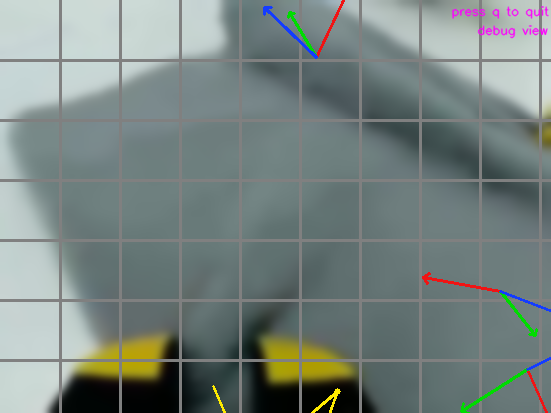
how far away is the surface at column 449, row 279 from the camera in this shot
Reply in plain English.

About 14.3 centimetres from the camera.

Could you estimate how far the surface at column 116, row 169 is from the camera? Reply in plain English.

It's 17.7 centimetres away.

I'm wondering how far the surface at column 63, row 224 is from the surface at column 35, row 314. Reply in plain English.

Around 4.5 centimetres.

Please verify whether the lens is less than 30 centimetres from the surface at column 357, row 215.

yes

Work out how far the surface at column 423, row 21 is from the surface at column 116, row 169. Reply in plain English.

Looks like 47.7 centimetres.

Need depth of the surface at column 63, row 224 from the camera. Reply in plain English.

15.3 centimetres or so.

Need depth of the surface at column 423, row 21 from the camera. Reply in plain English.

That's 47.4 centimetres.

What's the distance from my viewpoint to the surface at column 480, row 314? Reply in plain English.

Looks like 13.4 centimetres.

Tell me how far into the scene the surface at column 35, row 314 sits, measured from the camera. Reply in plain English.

It's roughly 12.5 centimetres from the lens.

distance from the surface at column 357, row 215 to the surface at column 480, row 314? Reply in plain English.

About 6.7 centimetres.

